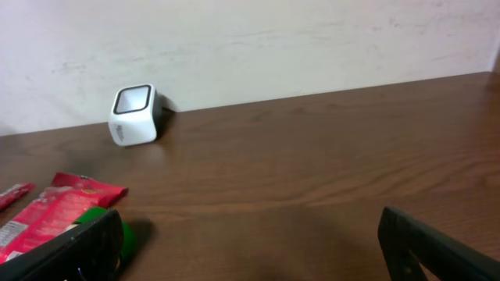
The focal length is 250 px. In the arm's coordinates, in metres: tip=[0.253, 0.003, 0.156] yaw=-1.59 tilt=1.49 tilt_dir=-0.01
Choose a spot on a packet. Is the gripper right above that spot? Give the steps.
Packet: pixel (75, 193)
Going straight down, the gripper lands: below the picture
Offset right in the picture ≈ -0.257 m
Offset up in the picture ≈ 0.194 m
Picture right, in the arm's axes = (cos(yaw), sin(yaw)) = (cos(-1.59), sin(-1.59)) = (-0.019, -1.000)
Picture up, in the arm's axes = (-sin(yaw), cos(yaw)) = (1.000, -0.019)
Move = offset right · picture right + offset up · picture up = -0.257 · (-0.019, -1.000) + 0.194 · (1.000, -0.019) = (0.199, 0.253) m
New position = tip + move = (0.253, 0.003) + (0.199, 0.253) = (0.452, 0.256) m
Length of the move = √(0.199² + 0.253²) = 0.322 m
Lined up (within 0.02 m)? 0.322 ≥ 0.02, so no
